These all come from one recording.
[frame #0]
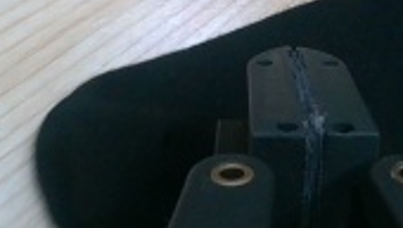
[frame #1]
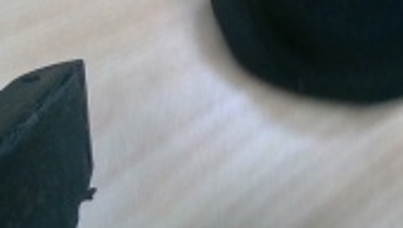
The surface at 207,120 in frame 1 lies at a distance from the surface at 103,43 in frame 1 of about 1.7 inches.
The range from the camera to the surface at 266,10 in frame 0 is 6.4 inches.
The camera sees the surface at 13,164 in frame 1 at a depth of 2.9 inches.
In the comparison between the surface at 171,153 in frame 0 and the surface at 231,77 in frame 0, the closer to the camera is the surface at 171,153 in frame 0.
